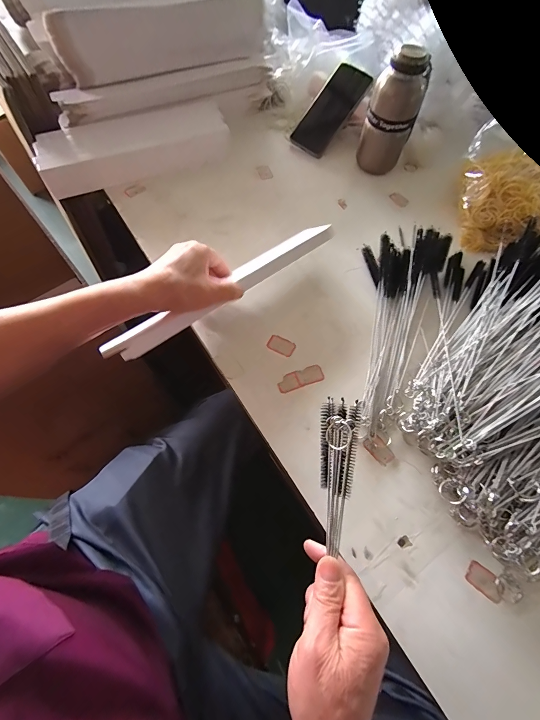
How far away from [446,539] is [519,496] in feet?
0.274

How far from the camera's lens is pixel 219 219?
531 mm

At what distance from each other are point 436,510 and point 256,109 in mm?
750

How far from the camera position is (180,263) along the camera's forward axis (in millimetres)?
349

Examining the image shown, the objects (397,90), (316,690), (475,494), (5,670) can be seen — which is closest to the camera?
(5,670)

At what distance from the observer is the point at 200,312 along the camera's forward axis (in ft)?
1.245

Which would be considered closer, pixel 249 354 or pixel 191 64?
pixel 249 354

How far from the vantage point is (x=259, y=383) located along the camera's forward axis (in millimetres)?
410

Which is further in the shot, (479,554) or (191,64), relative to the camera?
(191,64)

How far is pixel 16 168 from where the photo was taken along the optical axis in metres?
1.316

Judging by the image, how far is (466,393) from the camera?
0.355 meters

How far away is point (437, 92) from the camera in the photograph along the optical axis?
1.764 ft

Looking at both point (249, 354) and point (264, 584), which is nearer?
point (249, 354)

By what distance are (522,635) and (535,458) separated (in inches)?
6.55

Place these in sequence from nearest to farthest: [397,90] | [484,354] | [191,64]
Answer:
[484,354] → [397,90] → [191,64]

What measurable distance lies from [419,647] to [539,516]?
171 mm

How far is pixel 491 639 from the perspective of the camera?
1.005ft

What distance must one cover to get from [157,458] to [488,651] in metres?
0.431

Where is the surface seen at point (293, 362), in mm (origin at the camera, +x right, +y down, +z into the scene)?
(32, 3, 424)

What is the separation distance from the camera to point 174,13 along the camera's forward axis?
1.650ft

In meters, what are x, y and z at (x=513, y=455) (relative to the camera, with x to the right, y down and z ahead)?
(0.254, 0.100, 0.334)

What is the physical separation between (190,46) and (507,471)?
789 millimetres

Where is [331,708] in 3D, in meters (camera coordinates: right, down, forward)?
(0.042, 0.237, 0.217)
